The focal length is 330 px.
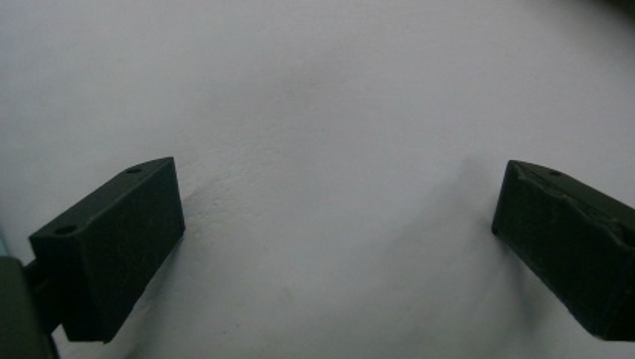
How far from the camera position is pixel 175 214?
83 millimetres

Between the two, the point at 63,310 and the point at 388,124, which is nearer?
the point at 63,310

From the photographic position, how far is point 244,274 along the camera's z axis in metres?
0.090

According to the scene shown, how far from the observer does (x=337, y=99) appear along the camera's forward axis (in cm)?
11.6

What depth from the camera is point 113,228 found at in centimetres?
6.1

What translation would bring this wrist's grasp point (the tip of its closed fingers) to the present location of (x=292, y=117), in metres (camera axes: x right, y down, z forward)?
(-0.019, -0.028, 0.000)

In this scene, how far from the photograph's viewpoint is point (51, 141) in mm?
107

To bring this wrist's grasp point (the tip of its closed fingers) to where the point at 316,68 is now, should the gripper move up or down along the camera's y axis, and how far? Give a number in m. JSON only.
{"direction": "up", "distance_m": 0.049}

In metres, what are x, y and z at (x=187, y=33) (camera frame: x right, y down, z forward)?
(-0.051, -0.058, 0.128)

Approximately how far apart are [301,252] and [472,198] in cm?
5.6

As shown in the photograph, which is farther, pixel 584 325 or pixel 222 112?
pixel 222 112

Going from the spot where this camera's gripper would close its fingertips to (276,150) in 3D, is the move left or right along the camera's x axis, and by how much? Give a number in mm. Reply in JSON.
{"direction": "left", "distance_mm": 24}

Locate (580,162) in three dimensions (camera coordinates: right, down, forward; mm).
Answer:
(89, -6, 109)

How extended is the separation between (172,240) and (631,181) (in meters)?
0.134

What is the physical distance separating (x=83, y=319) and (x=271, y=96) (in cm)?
8.4

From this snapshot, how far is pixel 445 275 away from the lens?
0.092 meters

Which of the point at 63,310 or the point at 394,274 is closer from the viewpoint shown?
the point at 63,310

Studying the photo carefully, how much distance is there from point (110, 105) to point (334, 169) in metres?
0.082

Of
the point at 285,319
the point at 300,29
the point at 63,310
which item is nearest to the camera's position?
the point at 63,310

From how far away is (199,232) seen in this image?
0.312 feet

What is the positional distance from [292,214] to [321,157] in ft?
0.070

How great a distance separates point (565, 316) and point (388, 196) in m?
0.057

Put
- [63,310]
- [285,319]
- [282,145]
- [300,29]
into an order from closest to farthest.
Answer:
1. [63,310]
2. [285,319]
3. [282,145]
4. [300,29]

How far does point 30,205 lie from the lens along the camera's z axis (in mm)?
97

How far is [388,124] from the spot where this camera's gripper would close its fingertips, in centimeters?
2.9

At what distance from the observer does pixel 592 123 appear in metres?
0.115

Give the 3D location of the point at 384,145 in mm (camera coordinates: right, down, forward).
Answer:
(23, -11, 109)
